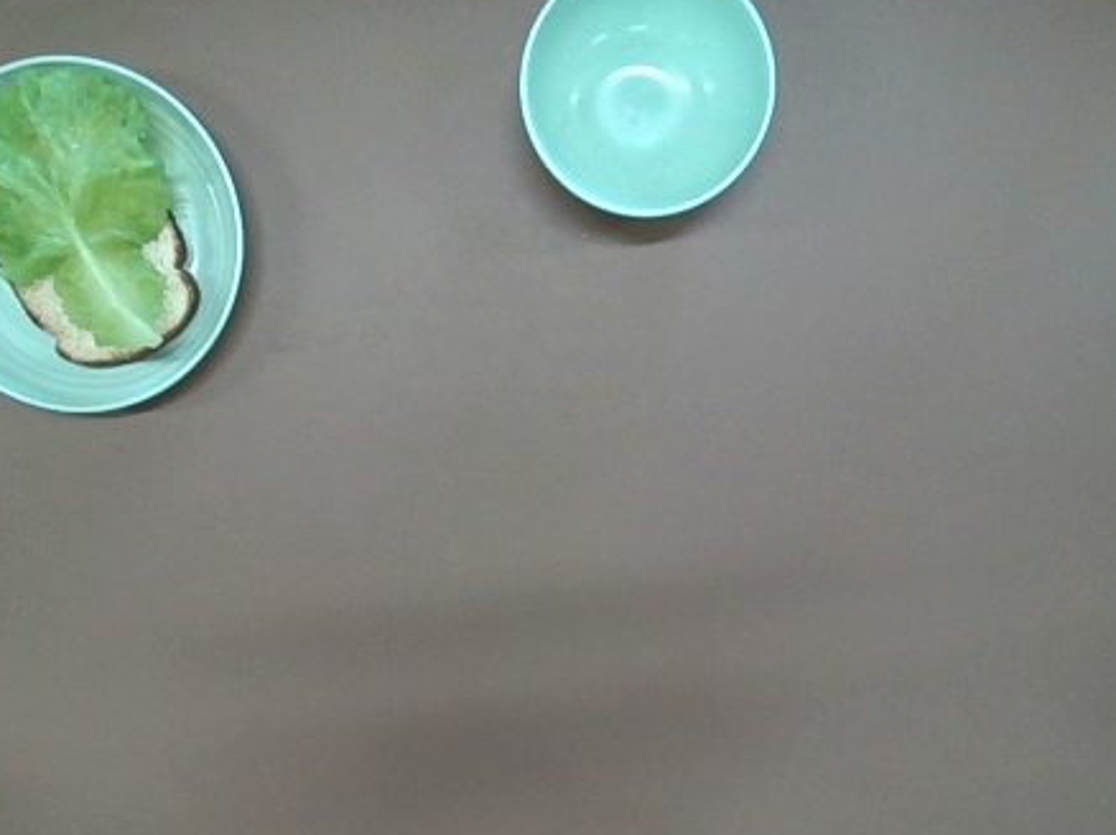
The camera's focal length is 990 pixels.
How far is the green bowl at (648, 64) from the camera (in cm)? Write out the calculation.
True size: about 13.5 cm
Opposite edges: (521, 82), (773, 82)
Size in pixels = 773 - 521 = 252 px
Depth = focal length * true size / size in pixels = 990 * 13.5 / 252 = 53.0 cm
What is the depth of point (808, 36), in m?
0.562
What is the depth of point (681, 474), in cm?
60.2
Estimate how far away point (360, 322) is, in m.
0.592
